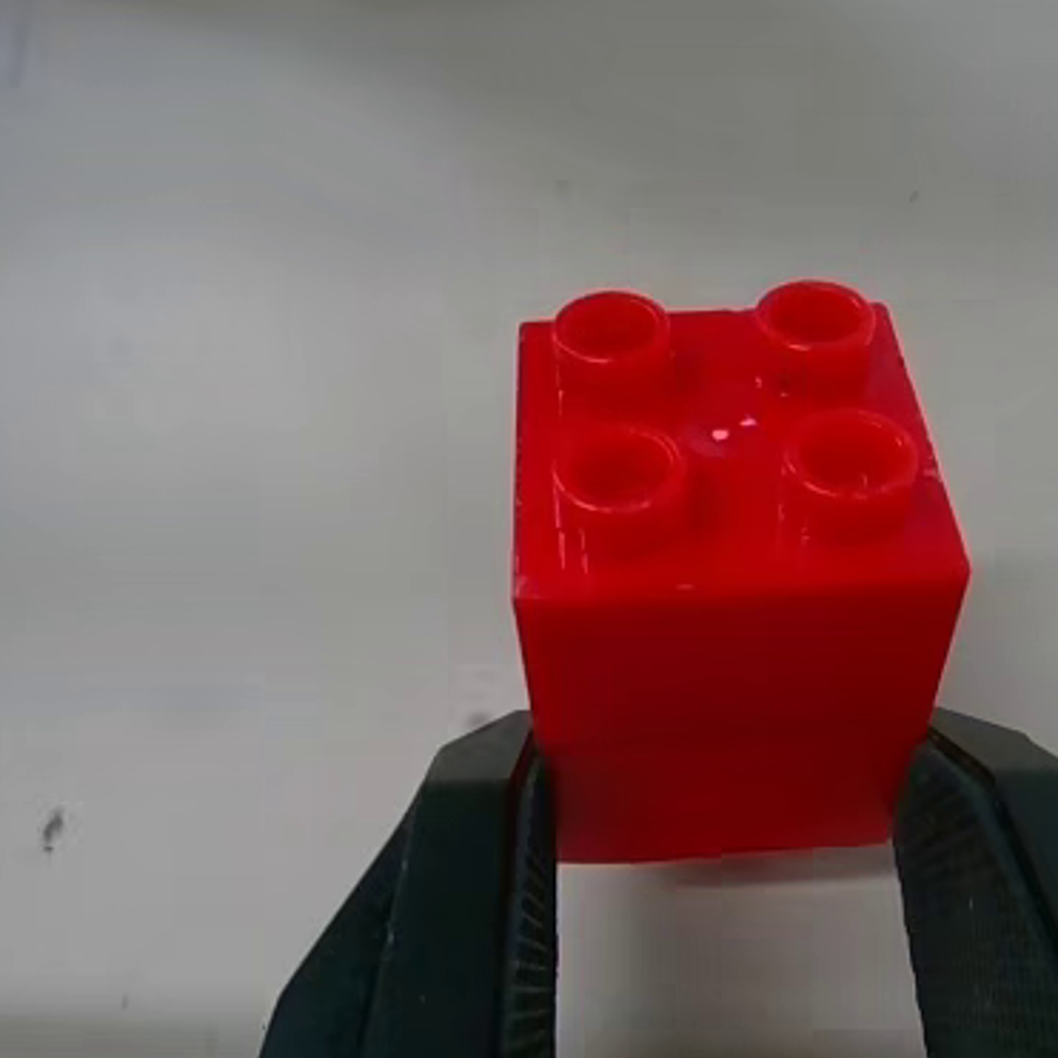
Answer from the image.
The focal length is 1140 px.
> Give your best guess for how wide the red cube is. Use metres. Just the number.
0.030
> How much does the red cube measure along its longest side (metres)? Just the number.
0.044
